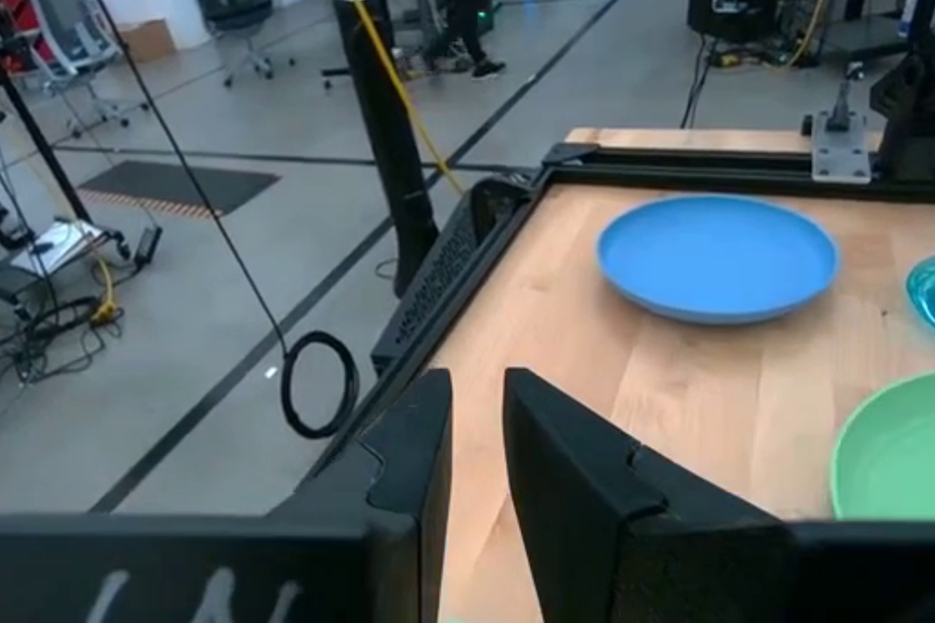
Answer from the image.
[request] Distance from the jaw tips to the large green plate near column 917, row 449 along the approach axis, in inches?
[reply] 8.5 inches
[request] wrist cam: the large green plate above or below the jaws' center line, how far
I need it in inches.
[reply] 6.1 inches down
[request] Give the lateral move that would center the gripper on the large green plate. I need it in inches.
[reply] 11.7 inches right
